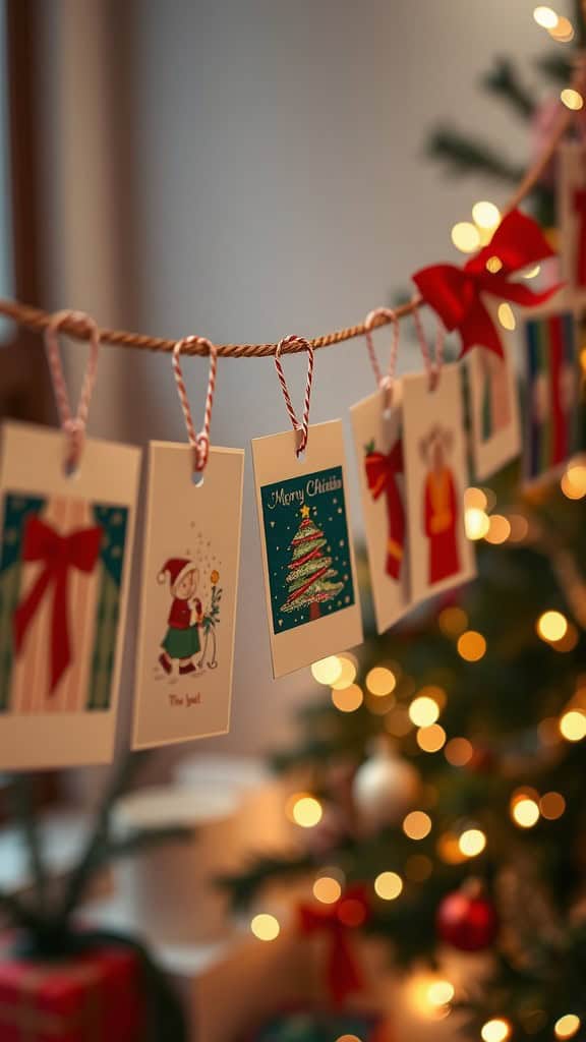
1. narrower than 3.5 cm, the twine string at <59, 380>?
yes
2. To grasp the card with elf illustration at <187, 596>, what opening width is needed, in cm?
approximately 3.6 cm
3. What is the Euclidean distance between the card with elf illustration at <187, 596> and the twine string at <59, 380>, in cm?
approximately 10.8 cm
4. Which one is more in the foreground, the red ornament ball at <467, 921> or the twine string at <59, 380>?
the twine string
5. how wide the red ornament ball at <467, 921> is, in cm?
approximately 4.4 cm
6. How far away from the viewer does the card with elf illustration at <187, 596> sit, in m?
approximately 0.636 m
